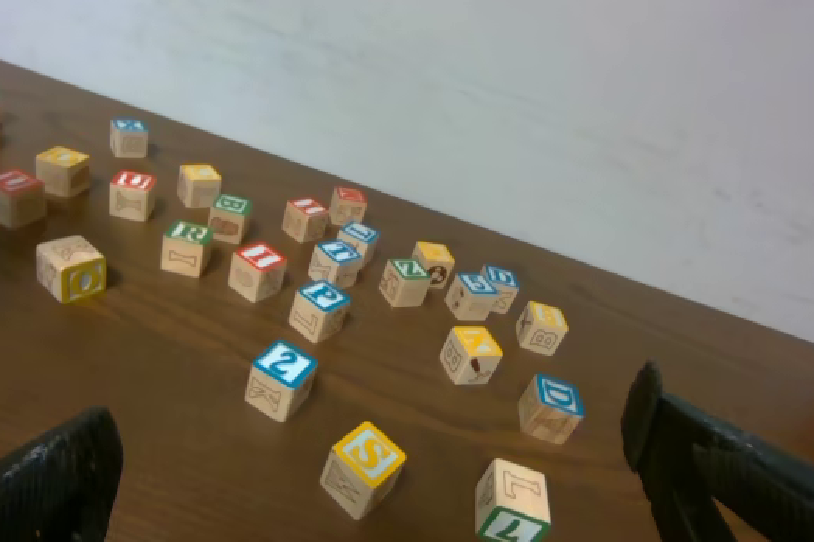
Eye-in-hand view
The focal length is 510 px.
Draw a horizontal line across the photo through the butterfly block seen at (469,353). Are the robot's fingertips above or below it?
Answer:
Below
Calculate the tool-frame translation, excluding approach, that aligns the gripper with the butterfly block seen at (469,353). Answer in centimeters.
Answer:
Right 7.3 centimeters and down 13.5 centimeters
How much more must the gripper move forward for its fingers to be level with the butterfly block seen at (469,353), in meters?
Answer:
0.223 meters
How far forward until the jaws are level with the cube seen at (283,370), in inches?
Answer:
6.4 inches
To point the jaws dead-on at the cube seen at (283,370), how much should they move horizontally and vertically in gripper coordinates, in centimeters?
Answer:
Left 4.7 centimeters and down 10.5 centimeters
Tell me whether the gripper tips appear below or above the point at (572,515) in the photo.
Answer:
Above
